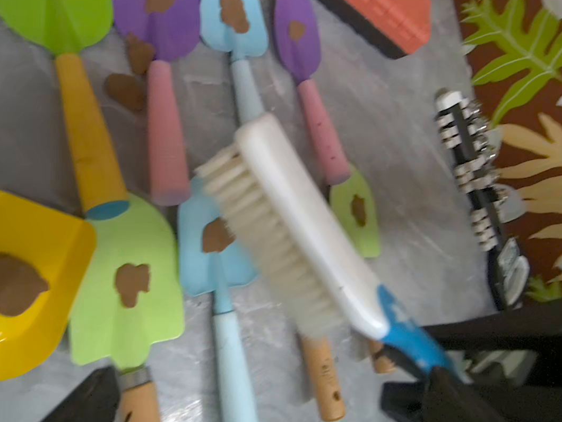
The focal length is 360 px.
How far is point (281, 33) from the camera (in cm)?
35.6
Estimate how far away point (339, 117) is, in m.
0.402
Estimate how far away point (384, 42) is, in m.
0.449
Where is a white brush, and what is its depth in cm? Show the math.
Position in the image: (258, 182)
Edges: (277, 296), (350, 243)
Span in pixels = √((350 − 277)² + (296 − 243)²) = 90 px
Physical span ≈ 3.3 cm
Depth = focal length × physical span / span in pixels = 360 × 3.3 / 90 = 13.2 cm
